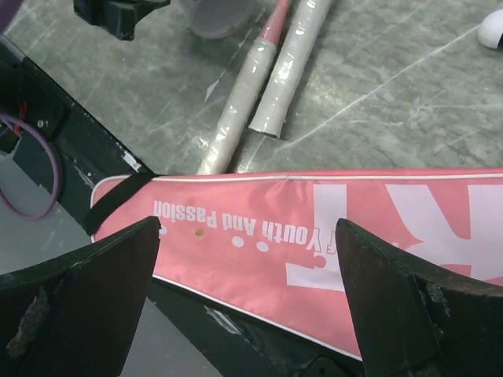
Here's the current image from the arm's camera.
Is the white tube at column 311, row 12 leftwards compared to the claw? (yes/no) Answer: No
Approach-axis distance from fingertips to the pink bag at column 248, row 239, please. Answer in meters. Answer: About 0.064 m
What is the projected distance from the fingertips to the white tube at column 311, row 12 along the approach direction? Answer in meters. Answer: About 0.210 m
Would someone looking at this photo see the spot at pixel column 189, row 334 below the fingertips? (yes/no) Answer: Yes
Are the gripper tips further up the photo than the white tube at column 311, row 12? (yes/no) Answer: No
